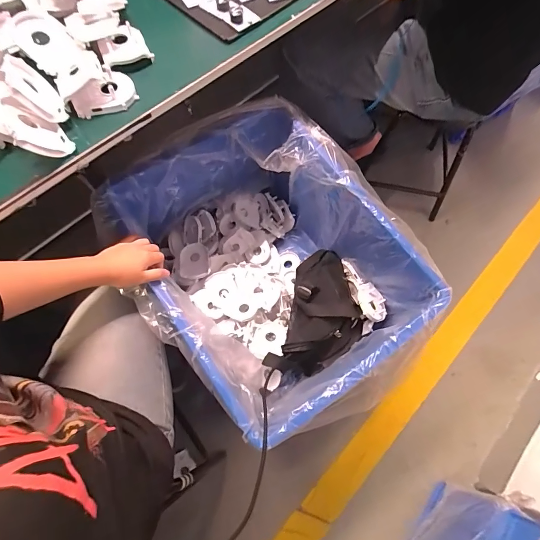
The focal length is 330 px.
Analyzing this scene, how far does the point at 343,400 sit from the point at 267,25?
0.64 metres

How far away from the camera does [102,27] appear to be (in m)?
0.49

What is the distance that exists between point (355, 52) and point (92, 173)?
2.077 ft

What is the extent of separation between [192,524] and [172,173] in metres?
0.87

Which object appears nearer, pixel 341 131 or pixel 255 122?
pixel 255 122

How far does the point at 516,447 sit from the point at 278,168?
100.9 cm

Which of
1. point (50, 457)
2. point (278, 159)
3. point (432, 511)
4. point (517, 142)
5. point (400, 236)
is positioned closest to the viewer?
point (50, 457)

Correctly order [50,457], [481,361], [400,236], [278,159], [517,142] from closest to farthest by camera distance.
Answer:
[50,457]
[400,236]
[278,159]
[481,361]
[517,142]

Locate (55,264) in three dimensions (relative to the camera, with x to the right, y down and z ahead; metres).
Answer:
(-0.282, -0.007, 0.446)

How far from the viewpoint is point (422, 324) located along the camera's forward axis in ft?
1.79

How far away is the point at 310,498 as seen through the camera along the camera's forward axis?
0.92 metres

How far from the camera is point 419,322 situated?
548 millimetres

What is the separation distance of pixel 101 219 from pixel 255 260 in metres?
0.36

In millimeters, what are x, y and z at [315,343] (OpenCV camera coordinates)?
(90, 144, 652)

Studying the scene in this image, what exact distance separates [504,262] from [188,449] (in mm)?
1195

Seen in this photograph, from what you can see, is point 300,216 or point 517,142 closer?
point 300,216

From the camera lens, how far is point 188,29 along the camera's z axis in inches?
21.28

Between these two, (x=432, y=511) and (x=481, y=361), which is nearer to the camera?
(x=432, y=511)

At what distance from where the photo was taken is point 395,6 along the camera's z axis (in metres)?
0.67

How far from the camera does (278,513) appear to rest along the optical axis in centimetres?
88.0

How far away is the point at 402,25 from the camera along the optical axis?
2.328ft

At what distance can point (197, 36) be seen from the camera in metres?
0.55

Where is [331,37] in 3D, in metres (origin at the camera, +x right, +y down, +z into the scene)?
(0.126, -0.480, 0.695)
